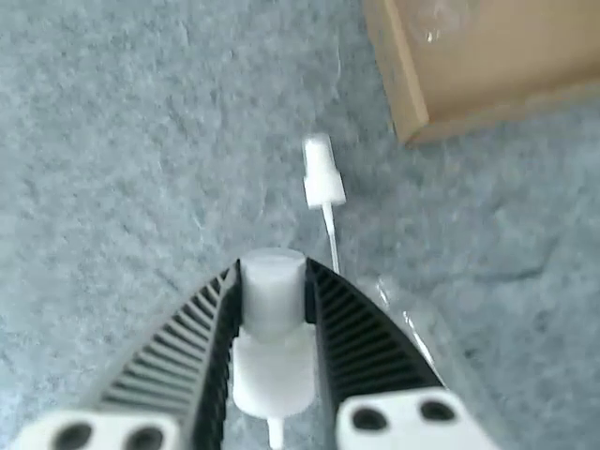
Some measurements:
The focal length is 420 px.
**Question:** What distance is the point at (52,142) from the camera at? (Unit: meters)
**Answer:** 0.259

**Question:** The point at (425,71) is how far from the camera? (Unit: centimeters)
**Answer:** 25.2

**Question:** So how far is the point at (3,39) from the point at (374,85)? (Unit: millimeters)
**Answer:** 235

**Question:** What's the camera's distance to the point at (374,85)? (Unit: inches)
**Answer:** 9.7

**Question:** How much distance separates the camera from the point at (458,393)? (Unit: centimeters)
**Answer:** 23.7

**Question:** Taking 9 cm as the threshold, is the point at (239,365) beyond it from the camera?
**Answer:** yes

